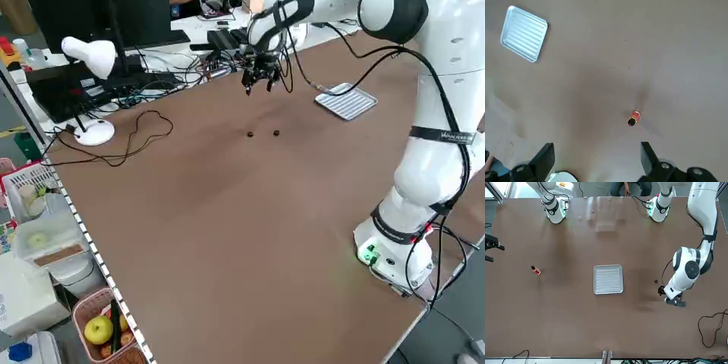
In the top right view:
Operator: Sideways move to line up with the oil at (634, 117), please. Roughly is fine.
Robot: right: 9 centimetres
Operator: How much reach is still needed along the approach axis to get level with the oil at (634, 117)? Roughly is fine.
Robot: roughly 32 centimetres
